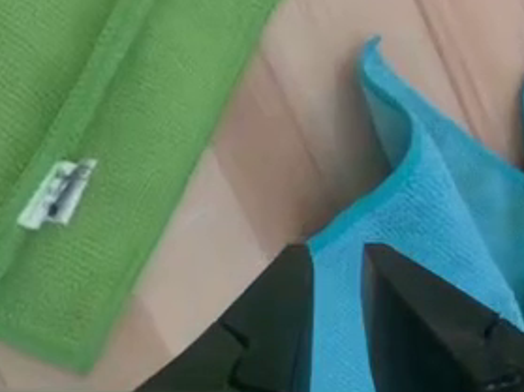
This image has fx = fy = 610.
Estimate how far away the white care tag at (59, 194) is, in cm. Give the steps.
Physical size ≈ 2.3 cm
Endpoints: (38, 227), (82, 160)
Size in the image = √((82 - 38)² + (227 - 160)²) = 80 px
Depth = focal length × physical size / size in the image = 610 × 2.3 / 80 = 17.5 cm
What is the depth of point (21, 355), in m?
0.17
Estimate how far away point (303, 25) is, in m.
0.23
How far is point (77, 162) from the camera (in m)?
0.18
